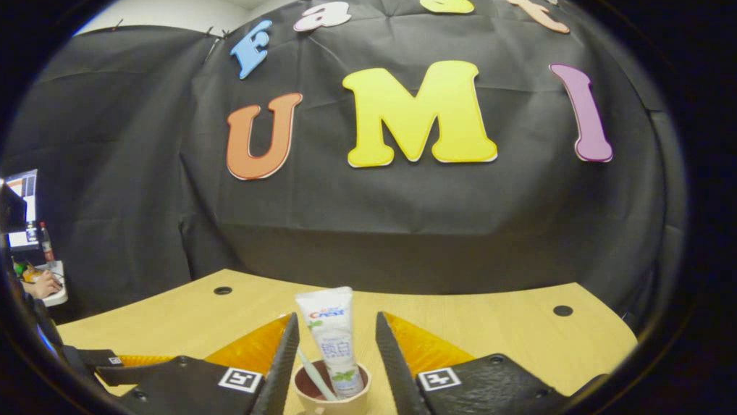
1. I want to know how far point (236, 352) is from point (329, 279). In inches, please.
20
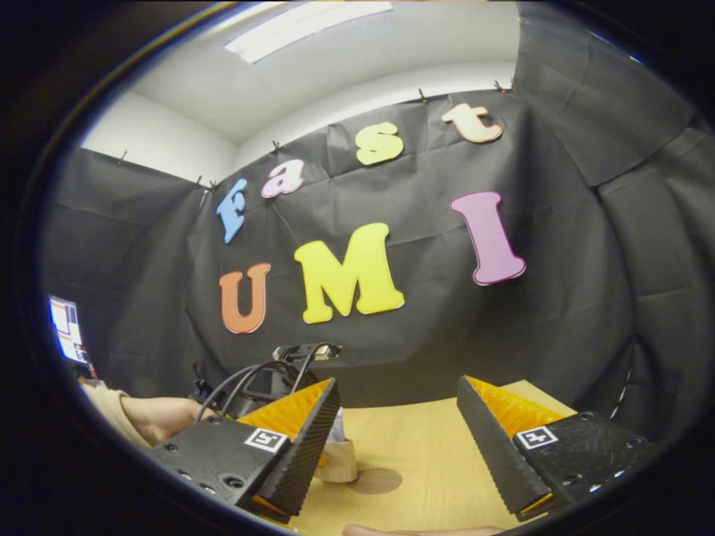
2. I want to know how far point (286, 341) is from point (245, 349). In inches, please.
8
